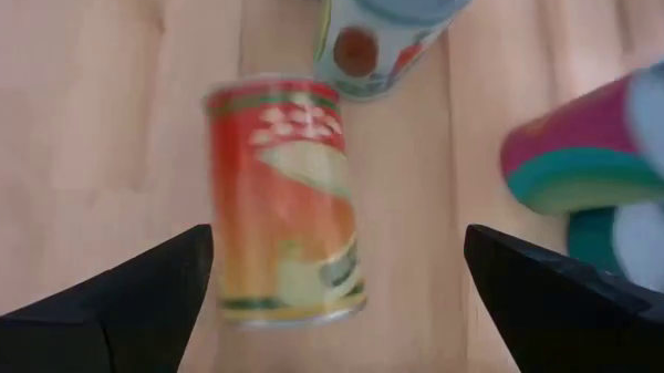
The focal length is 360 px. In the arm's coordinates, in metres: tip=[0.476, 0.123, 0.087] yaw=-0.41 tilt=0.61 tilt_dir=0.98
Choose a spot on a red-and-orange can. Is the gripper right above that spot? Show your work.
Red-and-orange can: pixel (283, 200)
Where the gripper would land: (328, 242)
Error right in the image ≈ -0.018 m
Error up in the image ≈ 0.015 m
Image right, in the arm's axes = (cos(yaw), sin(yaw)) = (cos(-0.41), sin(-0.41)) = (0.917, -0.399)
Image up, in the arm's axes = (-sin(yaw), cos(yaw)) = (0.399, 0.917)
Move = error right × image right + error up × image up = -0.018 × (0.917, -0.399) + 0.015 × (0.399, 0.917) = (-0.011, 0.021) m
Target = tip + move = (0.476, 0.123) + (-0.011, 0.021) = (0.465, 0.144) m
Length of the move = √((-0.011)² + 0.021²) = 0.024 m
Lined up (within 0.02 m)? 0.024 ≥ 0.02, so no
